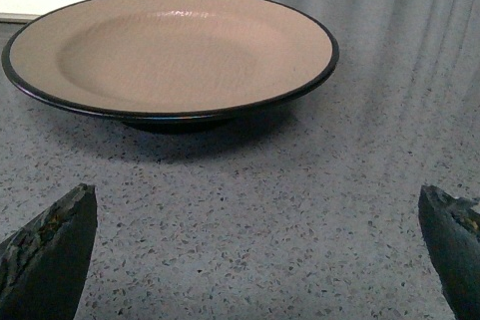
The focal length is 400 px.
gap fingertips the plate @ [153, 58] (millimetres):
229
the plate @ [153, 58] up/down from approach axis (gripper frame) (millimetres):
down by 53
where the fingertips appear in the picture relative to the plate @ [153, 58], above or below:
below
